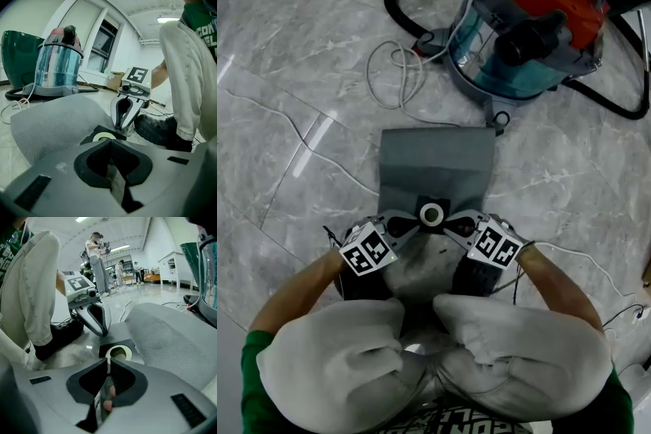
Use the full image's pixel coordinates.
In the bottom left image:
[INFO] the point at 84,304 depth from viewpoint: 16.9 centimeters.
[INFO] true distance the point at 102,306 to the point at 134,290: 112.8 centimeters.
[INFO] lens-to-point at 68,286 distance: 14.5 centimeters.
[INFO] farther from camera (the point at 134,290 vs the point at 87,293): The point at 134,290.
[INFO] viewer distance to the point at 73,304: 16.0 centimeters.
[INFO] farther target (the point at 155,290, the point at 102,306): The point at 155,290.
